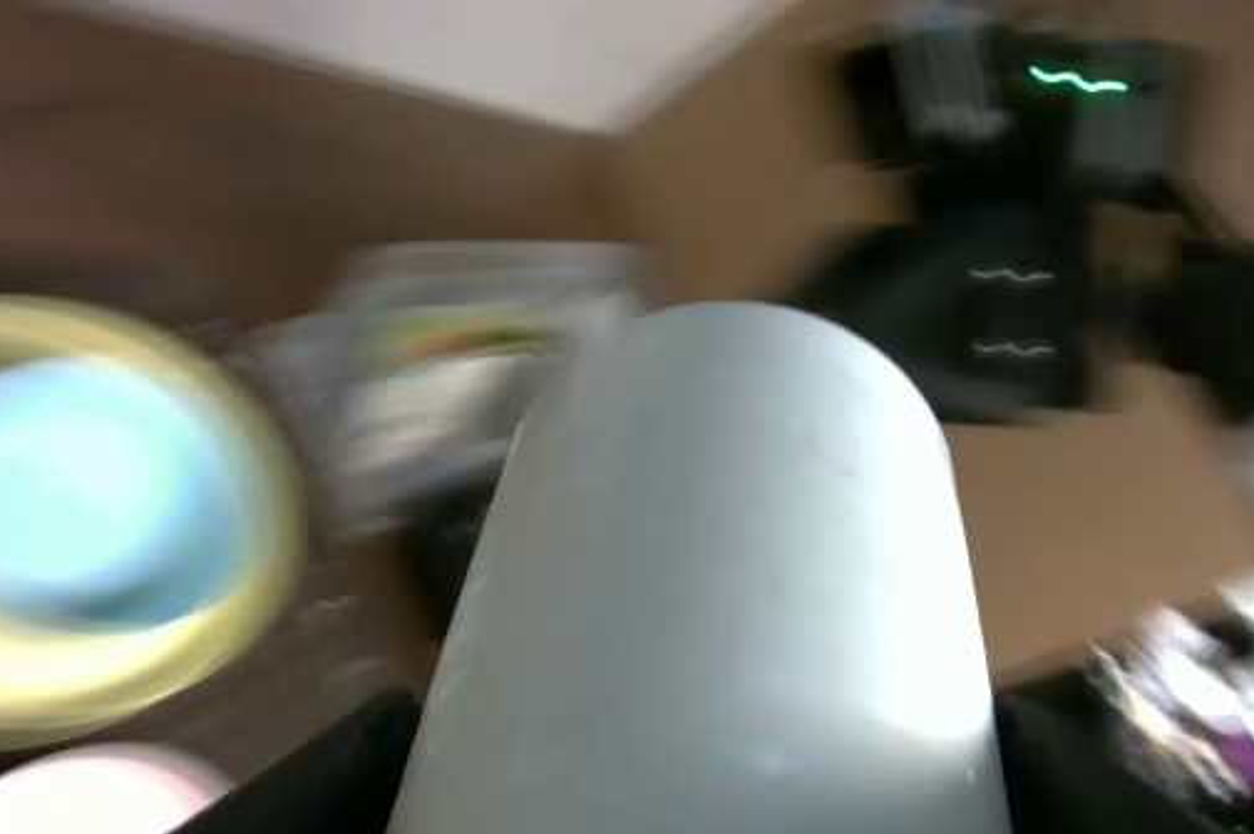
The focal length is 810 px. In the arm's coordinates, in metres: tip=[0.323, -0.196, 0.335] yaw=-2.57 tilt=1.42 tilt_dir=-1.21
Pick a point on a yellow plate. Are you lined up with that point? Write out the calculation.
Yellow plate: at (18, 683)
Going straight down, the gripper lands at: (703, 733)
Gap right in the picture ≈ -0.016 m
Gap up in the picture ≈ 0.125 m
Picture right, in the arm's axes = (cos(yaw), sin(yaw)) = (cos(-2.57), sin(-2.57)) = (-0.841, -0.541)
Picture up, in the arm's axes = (-sin(yaw), cos(yaw)) = (0.541, -0.841)
Move = gap right * picture right + gap up * picture up = -0.016 * (-0.841, -0.541) + 0.125 * (0.541, -0.841) = (0.081, -0.096) m
New position = tip + move = (0.323, -0.196) + (0.081, -0.096) = (0.404, -0.292) m
Distance to move = sqrt(0.081^2 + (-0.096)^2) = 0.126 m
Lined up (within 0.02 m)? 0.126 >= 0.02, so no
